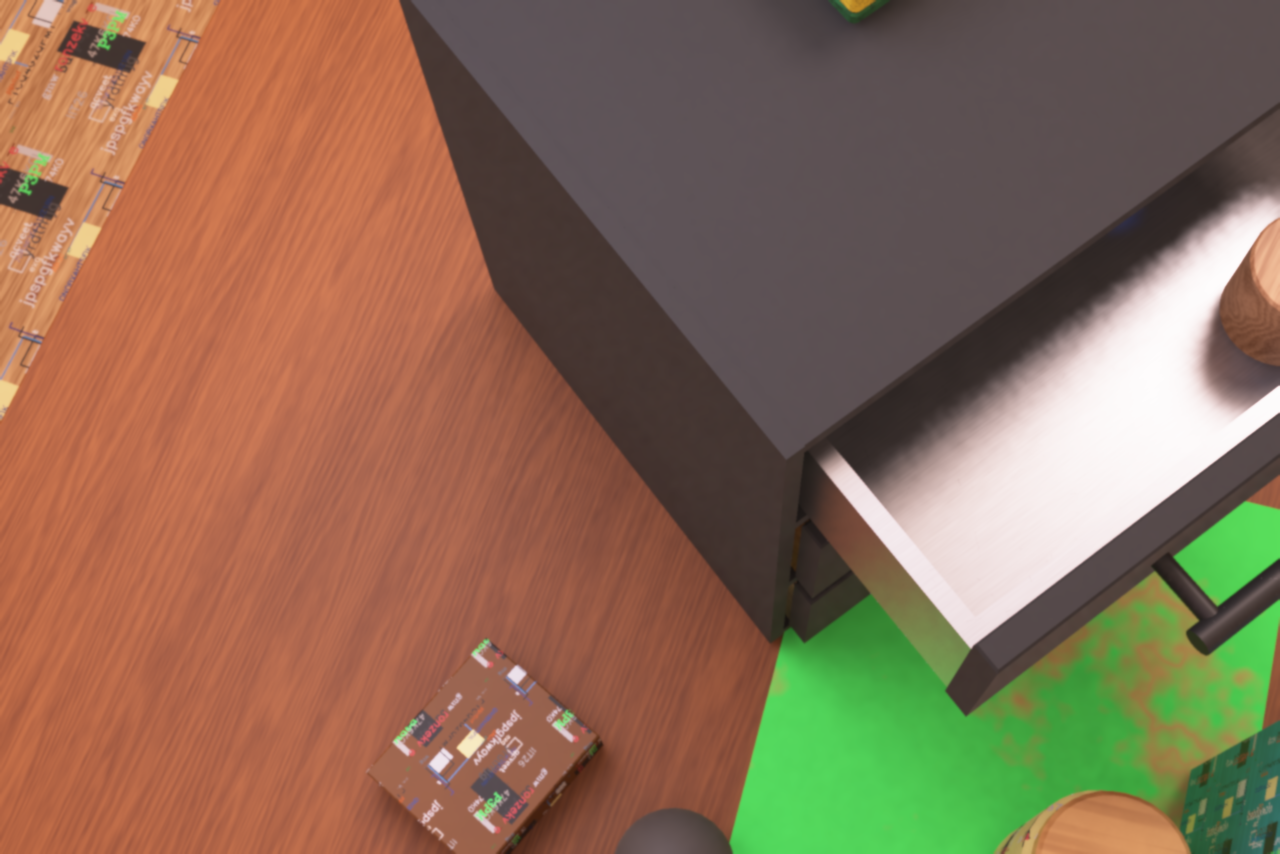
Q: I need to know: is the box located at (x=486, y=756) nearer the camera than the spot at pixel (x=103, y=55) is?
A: yes
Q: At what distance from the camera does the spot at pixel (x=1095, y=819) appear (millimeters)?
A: 647 mm
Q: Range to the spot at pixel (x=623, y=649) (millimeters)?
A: 813 mm
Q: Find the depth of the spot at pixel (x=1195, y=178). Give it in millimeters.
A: 669 mm
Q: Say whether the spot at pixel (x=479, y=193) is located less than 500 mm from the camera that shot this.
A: no
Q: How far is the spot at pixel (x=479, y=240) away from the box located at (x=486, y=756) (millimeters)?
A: 254 mm
